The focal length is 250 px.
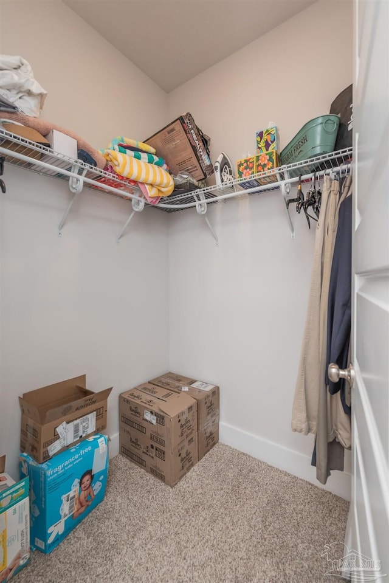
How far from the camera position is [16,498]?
1034 millimetres

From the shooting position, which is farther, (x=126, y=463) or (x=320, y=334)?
(x=126, y=463)

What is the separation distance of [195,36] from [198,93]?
357 millimetres

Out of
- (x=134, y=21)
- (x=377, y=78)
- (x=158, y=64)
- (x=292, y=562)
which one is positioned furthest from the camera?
(x=158, y=64)

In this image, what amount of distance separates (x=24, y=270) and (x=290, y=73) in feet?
6.54

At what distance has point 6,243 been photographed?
1265 millimetres

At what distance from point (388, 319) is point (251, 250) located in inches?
59.3

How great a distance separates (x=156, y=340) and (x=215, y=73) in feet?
7.07

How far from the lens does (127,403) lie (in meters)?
1.73

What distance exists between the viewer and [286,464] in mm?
1642

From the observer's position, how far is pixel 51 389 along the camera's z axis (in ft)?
4.66

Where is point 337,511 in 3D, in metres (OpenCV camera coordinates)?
(0.78, 1.19, 1.35)

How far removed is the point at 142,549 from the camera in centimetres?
116

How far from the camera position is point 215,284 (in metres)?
1.95

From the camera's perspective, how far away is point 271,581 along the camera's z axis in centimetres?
105

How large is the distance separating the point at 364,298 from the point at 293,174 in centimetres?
113

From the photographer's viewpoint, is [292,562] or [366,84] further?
[292,562]

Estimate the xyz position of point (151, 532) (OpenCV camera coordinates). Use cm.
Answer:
(-22, 120, 124)

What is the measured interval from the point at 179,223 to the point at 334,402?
168 cm

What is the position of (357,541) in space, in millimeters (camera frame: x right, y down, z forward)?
(393, 603, 599)

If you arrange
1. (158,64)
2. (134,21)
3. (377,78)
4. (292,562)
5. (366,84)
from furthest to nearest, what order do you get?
(158,64) → (134,21) → (292,562) → (366,84) → (377,78)

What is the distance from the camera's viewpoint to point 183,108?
6.95 feet

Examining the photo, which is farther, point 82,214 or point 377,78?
point 82,214
